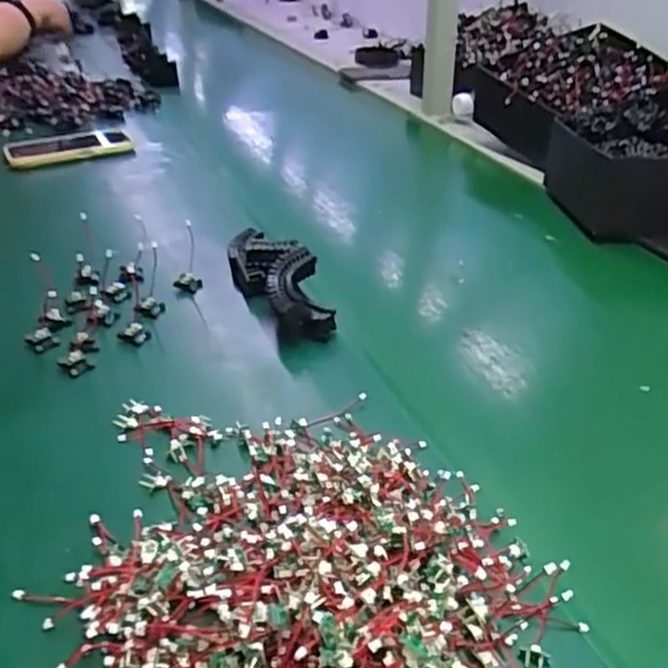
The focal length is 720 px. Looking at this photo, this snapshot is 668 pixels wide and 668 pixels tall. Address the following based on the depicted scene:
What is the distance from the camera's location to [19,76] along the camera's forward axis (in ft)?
4.378

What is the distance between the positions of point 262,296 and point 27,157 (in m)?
0.557

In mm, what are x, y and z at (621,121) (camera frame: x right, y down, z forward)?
(347, -254, 880)

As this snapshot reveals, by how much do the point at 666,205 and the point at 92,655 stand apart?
77.8 cm

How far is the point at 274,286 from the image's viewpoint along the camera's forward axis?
2.170 ft

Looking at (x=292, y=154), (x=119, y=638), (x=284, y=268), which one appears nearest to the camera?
(x=119, y=638)

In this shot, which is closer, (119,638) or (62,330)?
(119,638)

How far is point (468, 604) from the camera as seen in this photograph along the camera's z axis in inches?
14.23

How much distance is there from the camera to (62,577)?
0.416m

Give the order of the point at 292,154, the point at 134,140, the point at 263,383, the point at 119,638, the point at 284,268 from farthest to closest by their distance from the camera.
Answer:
the point at 292,154 > the point at 134,140 > the point at 284,268 > the point at 263,383 > the point at 119,638

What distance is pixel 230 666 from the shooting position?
0.341 meters

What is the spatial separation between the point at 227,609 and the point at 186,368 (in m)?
0.291

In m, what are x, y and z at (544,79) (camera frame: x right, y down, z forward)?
(0.297, -0.355, 1.034)

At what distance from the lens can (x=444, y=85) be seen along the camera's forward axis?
135.1cm

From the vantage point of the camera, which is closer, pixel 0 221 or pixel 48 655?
pixel 48 655

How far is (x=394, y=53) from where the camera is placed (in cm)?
177.2

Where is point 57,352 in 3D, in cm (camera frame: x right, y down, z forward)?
(-23.8, 1.7, 62.7)

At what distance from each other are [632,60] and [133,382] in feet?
2.977

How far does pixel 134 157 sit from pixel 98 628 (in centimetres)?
85.2

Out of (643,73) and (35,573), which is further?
(643,73)

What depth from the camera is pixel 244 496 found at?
1.461ft

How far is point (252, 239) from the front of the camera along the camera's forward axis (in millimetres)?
741
